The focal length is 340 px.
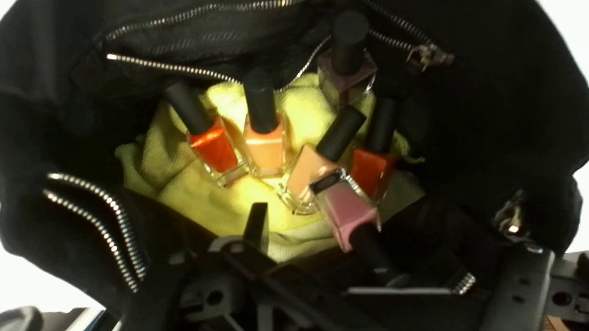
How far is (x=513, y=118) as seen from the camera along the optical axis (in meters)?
0.16

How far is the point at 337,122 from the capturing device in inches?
8.59

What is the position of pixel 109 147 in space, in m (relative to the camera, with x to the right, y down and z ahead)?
(-0.133, -0.015, 0.241)

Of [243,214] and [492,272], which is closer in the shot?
[492,272]

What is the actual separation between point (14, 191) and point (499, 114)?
0.21 meters

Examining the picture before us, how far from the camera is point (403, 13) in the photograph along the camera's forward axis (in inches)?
6.61

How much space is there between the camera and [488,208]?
16.8cm

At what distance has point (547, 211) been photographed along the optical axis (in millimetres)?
157

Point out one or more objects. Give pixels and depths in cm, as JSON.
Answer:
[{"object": "dark mauve bottle", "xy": [346, 76], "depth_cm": 19.6}, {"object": "red bottle", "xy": [214, 146], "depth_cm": 22.2}, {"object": "red-orange bottle", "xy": [370, 168], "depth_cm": 22.6}, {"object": "peach bottle", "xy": [307, 172], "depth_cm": 22.5}, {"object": "orange bottle", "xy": [265, 144], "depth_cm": 20.8}, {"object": "pink bottle", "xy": [347, 209], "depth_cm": 18.4}]

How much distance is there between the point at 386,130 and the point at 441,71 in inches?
2.11

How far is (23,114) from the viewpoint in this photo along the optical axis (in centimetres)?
14.3

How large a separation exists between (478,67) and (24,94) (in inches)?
7.88

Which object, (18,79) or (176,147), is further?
(176,147)

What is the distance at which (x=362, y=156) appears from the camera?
8.79 inches

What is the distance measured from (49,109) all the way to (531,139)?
218 millimetres

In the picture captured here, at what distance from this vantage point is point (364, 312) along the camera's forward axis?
8.3 centimetres

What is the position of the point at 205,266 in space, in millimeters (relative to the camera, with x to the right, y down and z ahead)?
(-30, 33, 113)
